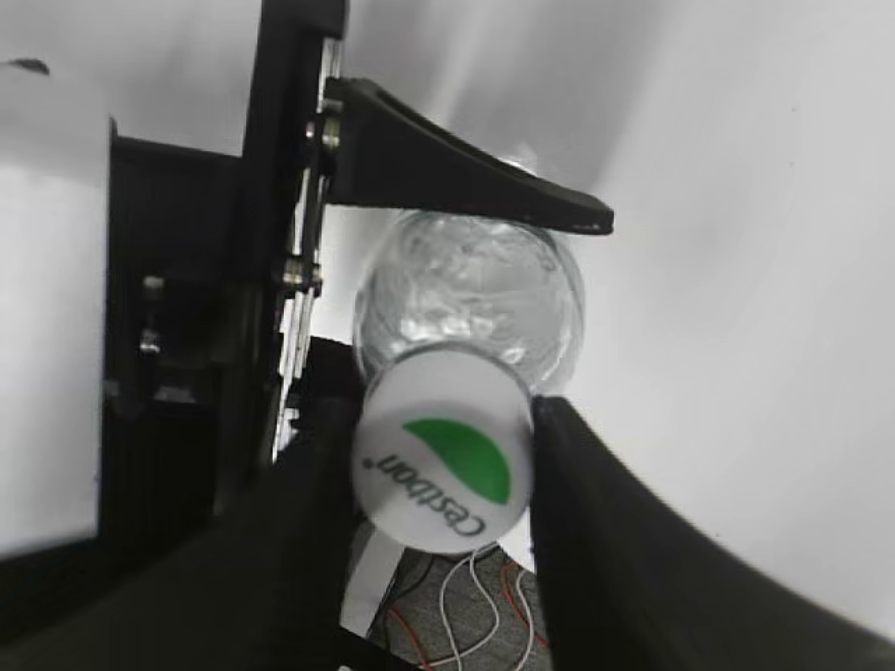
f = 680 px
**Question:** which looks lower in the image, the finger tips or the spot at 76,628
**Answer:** the spot at 76,628

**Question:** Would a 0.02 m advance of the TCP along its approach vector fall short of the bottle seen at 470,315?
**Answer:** yes

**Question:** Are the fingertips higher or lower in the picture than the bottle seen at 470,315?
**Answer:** lower

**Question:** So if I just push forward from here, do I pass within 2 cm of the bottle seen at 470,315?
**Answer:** yes

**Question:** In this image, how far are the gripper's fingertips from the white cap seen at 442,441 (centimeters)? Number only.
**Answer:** 1.6

